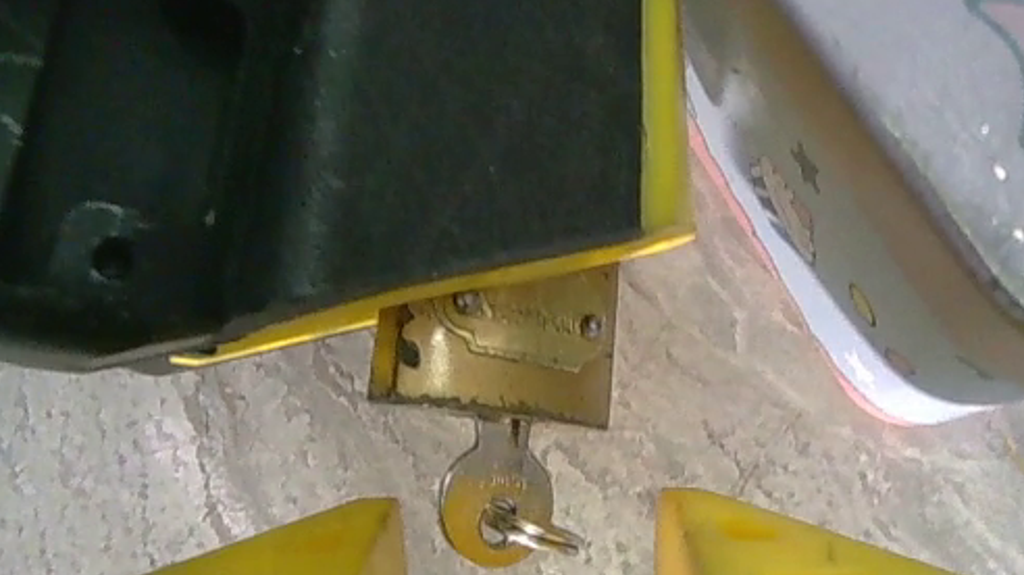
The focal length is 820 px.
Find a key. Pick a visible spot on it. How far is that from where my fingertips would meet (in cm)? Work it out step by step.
Where the fingertips would meet: pixel (532, 534), depth ≈ 9.3 cm
Key: pixel (494, 505), depth ≈ 8.3 cm
Ahead = object depth − fingertip depth = 8.3 − 9.3 = -1.0 cm
Right of the fingertips ≈ -0.4 cm
Down from the fingertips ≈ -0.7 cm
Distance = √(ahead² + right² + down²) = √((-1.0)² + (-0.4)² + (-0.7)²) = 1.3 cm
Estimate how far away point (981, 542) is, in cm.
12.2
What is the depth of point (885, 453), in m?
0.129
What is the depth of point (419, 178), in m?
0.062
